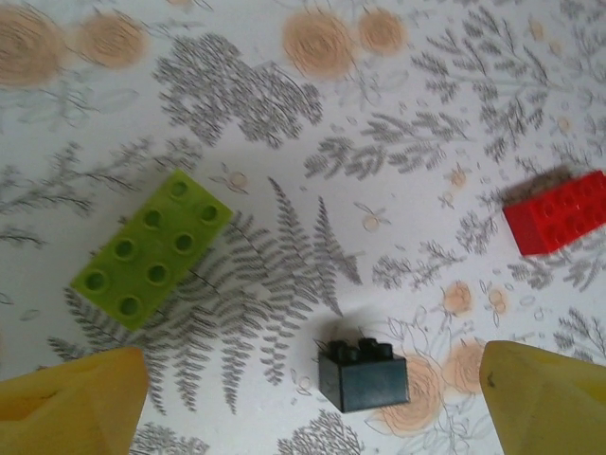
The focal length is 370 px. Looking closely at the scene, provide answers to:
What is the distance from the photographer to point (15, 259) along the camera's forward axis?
155mm

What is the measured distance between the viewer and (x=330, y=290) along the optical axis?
18.8cm

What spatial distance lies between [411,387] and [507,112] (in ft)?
0.587

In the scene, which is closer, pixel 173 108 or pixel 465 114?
pixel 173 108

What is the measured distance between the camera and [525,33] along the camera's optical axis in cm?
24.9

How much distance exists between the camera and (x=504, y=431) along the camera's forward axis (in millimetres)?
84

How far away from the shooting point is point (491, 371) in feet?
0.292

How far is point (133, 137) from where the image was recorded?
17.4 centimetres

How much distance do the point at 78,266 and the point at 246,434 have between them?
10.7 cm

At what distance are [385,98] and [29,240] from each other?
0.629ft

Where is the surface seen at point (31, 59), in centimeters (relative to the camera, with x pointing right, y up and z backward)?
(-12.6, 7.7, -16.7)

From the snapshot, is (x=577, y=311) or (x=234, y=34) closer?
(x=234, y=34)

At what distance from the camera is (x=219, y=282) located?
17.5cm

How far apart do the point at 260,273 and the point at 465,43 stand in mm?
195

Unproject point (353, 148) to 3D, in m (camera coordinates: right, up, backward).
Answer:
(0.026, 0.044, -0.203)

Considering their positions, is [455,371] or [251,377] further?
[455,371]

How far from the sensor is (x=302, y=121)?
0.197 metres

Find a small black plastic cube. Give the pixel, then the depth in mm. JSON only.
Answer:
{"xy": [362, 373], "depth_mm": 155}
